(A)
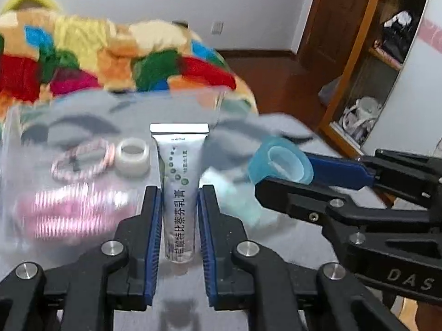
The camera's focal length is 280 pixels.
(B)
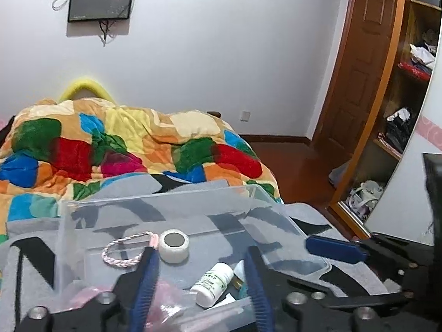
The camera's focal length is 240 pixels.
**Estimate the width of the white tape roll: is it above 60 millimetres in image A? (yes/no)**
no

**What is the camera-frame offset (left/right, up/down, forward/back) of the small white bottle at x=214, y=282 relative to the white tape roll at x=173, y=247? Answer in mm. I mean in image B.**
right 46 millimetres; down 28 millimetres; back 39 millimetres

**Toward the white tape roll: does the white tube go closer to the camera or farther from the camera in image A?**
farther

